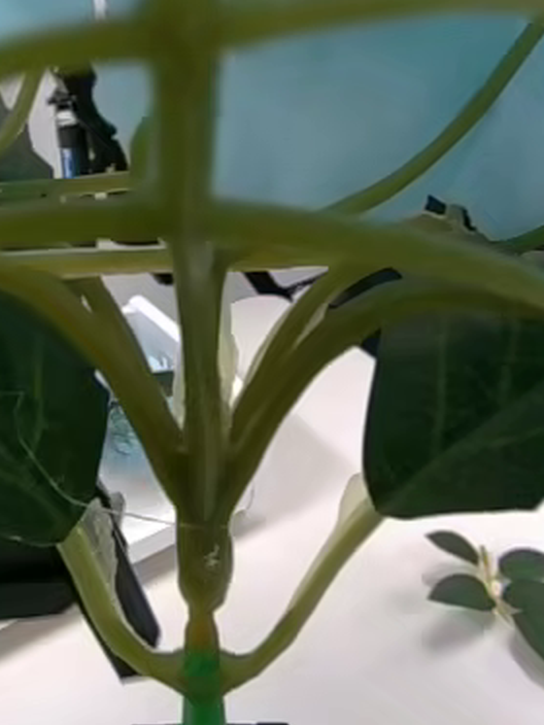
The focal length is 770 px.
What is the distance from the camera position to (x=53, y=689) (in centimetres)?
55.7

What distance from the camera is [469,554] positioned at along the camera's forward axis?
59.3 centimetres

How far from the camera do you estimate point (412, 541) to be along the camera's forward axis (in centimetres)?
63.4

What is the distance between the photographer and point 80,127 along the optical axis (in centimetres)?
108.0

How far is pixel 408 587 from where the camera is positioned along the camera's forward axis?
0.596 m

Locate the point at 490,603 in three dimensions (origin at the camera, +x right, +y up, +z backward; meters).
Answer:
(0.153, -0.171, -0.555)

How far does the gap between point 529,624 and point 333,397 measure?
1.100 feet

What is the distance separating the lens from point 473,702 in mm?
507

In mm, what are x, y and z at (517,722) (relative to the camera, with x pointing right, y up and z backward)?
(153, -226, -492)

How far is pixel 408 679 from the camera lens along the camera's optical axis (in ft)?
1.734

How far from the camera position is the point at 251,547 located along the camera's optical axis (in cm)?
65.6

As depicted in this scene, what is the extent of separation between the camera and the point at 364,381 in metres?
0.840

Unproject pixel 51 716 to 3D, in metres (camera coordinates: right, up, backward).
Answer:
(-0.160, -0.257, -0.537)
